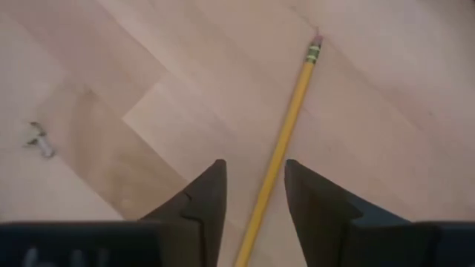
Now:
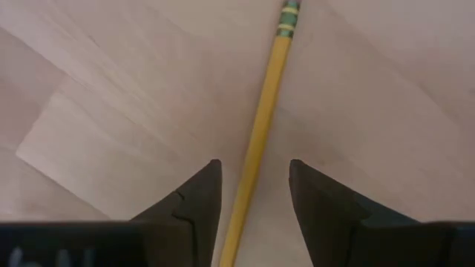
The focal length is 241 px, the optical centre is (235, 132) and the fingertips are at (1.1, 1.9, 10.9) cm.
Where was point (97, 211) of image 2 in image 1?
[174, 171]
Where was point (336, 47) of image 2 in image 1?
[342, 74]
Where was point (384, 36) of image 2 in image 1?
[373, 71]
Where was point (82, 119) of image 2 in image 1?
[172, 102]
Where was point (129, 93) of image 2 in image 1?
[204, 89]
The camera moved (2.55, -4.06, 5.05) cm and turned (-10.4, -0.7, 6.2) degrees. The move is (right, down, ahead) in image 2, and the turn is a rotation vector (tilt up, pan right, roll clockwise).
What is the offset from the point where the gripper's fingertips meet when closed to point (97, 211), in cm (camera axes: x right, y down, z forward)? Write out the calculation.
Match in image 1: (174, 171)
Lens distortion: small
Without the rotation = (174, 171) rotated by (10.4, 0.7, -6.2) degrees = (180, 133)
Parallax in x = 180 - 97 = 83 px
Pixels from centre = 180 - 235 = -55 px
Depth = (focal length × move right - pixels from centre × move ahead) / parallax = (241 × 2.55 - (-55) × 5.05) / 83 = (614.55 - (-277.75)) / 83 = 892.3 / 83 = 10.8 cm
Right of the camera = (x - centre x) × depth / focal length = (97 - 235) × 10.8 / 241 = -6.2 cm
Down from the camera = (y - centre y) × depth / focal length = (211 - 132) × 10.8 / 241 = 3.5 cm
From the fingertips = (right, down, depth) - fingertips = (-6.2, 3.5, 10.8) - (1.1, 1.9, 10.9) = (-7.3, 1.6, -0.1) cm
Would closing now pinch that exact spot? no
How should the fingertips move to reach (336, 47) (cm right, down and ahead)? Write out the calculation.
Match in image 1: (342, 74)
Lens distortion: small
Without the rotation = (342, 74) rotated by (10.4, 0.7, -6.2) degrees = (343, 12)
Parallax in y = 12 - 47 = -35 px
Pixels from centre = 12 - 132 = -120 px
Depth = (focal length × move down - pixels from centre × move ahead) / parallax = (241 × (-4.06) - (-120) × 5.05) / (-35) = (-978.46 - (-606)) / (-35) = -372.46 / (-35) = 10.6 cm
Right of the camera = (x - centre x) × depth / focal length = (336 - 235) × 10.6 / 241 = 4.4 cm
Down from the camera = (y - centre y) × depth / focal length = (47 - 132) × 10.6 / 241 = -3.7 cm
From the fingertips = (right, down, depth) - fingertips = (4.4, -3.7, 10.6) - (1.1, 1.9, 10.9) = (3.3, -5.6, -0.3) cm
Would closing now pinch that exact spot? no
